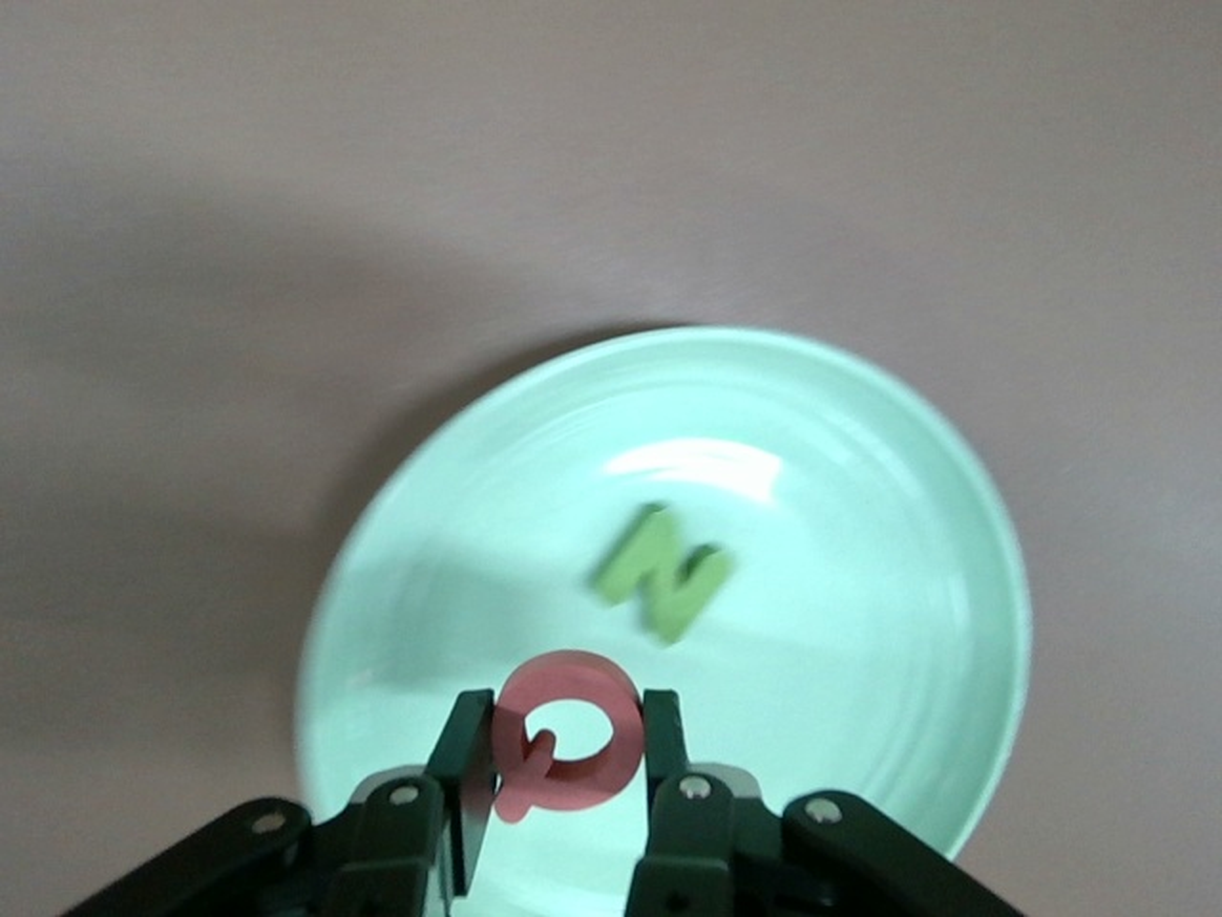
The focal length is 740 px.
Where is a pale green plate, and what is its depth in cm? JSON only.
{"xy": [860, 654], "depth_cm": 22.3}
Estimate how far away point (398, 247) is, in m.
0.183
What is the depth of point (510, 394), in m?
0.170
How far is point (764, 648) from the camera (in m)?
0.217
